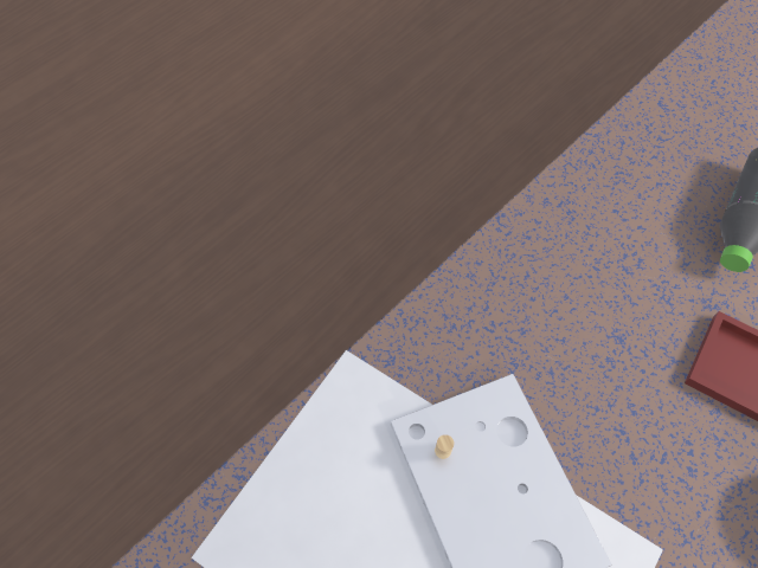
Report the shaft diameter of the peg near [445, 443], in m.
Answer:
0.016 metres
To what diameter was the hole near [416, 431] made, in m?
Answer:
0.017 metres
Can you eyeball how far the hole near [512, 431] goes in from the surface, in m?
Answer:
0.009 metres
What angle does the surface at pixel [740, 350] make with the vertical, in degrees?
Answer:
90 degrees
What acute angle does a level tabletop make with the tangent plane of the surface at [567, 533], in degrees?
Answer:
0 degrees
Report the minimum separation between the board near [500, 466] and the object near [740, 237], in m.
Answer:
0.271 metres
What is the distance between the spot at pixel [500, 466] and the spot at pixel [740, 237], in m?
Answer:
0.370 metres
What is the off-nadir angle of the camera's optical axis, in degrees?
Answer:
28 degrees
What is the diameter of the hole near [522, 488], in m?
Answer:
0.010 metres
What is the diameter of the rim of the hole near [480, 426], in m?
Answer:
0.010 metres
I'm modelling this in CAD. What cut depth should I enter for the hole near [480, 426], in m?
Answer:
0.003 metres
